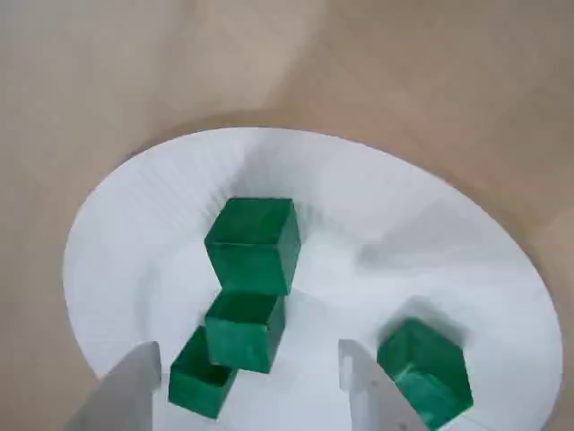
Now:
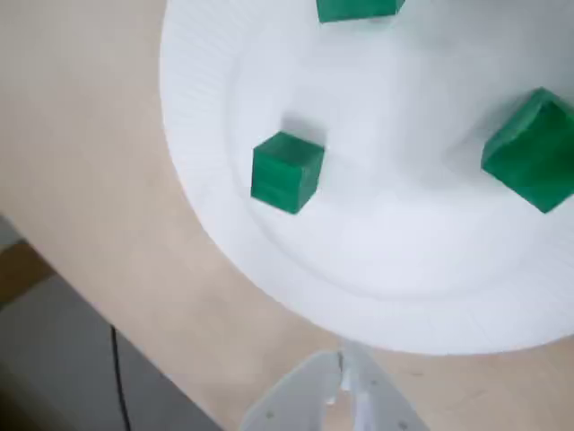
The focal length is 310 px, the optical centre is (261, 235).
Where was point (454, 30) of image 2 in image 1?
[340, 255]
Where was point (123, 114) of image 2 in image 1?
[41, 275]
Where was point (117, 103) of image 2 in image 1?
[35, 266]
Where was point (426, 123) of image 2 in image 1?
[328, 311]
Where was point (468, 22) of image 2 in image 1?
[350, 252]
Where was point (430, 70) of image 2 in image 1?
[326, 277]
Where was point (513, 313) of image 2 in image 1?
out of view
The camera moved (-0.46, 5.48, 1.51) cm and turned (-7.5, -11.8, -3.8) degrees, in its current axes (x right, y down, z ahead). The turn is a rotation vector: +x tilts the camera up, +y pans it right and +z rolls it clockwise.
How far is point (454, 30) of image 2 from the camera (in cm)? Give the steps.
Same point in image 1: (340, 255)
Lens distortion: small
Without the rotation = (340, 255) rotated by (7.5, 11.8, 3.8) degrees = (412, 222)
Parallax in y = 222 - 30 = 192 px
Pixels from centre = 222 - 235 = -13 px
Depth = (focal length · move down - pixels from centre · move ahead) / parallax = (310 · 5.48 - (-13) · 1.51) / 192 = (1698.8 - (-19.63)) / 192 = 1718.43 / 192 = 9.0 cm
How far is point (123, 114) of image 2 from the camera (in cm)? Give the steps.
Same point in image 1: (41, 275)
Lens distortion: small
Without the rotation = (41, 275) rotated by (7.5, 11.8, 3.8) degrees = (126, 221)
Parallax in y = 221 - 114 = 107 px
Pixels from centre = 221 - 235 = -14 px
Depth = (focal length · move down - pixels from centre · move ahead) / parallax = (310 · 5.48 - (-14) · 1.51) / 107 = (1698.8 - (-21.14)) / 107 = 1719.94 / 107 = 16.1 cm
